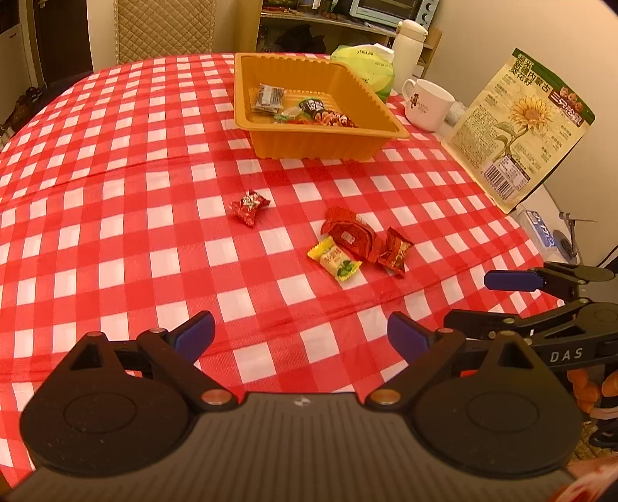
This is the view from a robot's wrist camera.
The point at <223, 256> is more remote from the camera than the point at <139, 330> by 6 cm.
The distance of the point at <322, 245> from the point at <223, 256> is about 10 cm.
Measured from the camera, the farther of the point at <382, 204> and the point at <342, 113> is the point at <342, 113>.
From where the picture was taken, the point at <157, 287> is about 23 cm away.
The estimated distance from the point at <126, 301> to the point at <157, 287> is 3 cm.
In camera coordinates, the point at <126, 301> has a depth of 22 cm.
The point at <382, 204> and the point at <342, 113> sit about 22 cm from each other.
